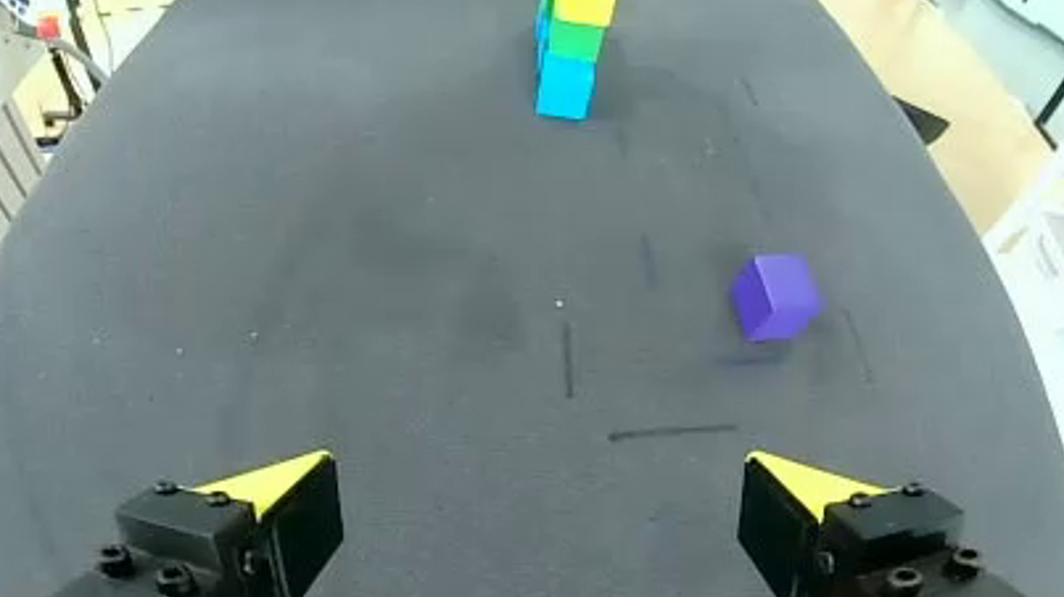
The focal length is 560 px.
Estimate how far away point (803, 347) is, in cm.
25.7
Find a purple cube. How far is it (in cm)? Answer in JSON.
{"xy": [774, 291], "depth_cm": 24.2}
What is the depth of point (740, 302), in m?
0.264
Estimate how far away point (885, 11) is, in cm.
275.8
